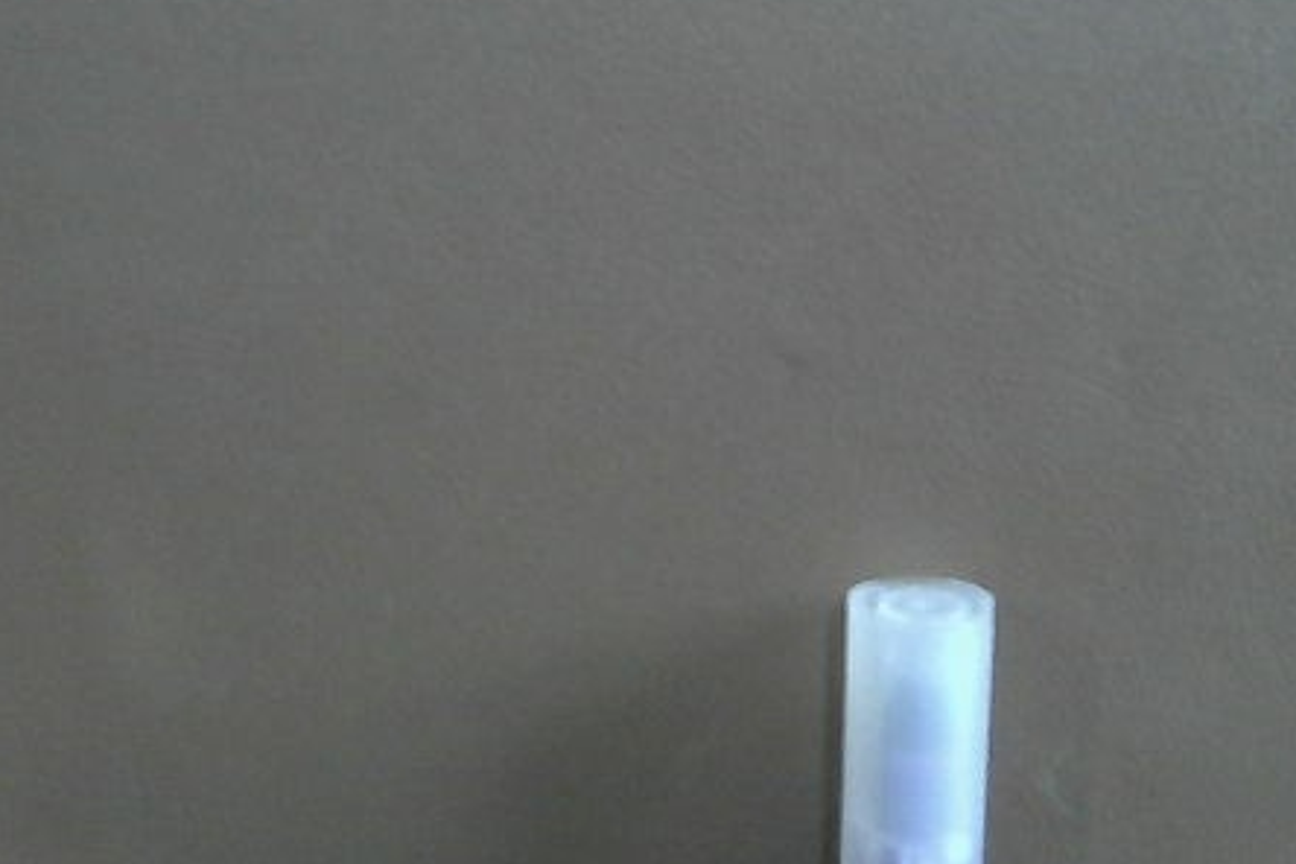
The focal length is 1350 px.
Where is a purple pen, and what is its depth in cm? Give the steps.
Pixel: (920, 634)
Opposite edges: (841, 802), (981, 806)
Apparent span = √((981 − 841)² + (806 − 802)²) = 140 px
Real span ≈ 1.5 cm
Distance from the camera = focal length × real span ÷ apparent span = 1350 × 1.5 ÷ 140 = 14.5 cm
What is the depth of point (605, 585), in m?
0.150
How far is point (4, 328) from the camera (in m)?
0.145
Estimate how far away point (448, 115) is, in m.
0.143
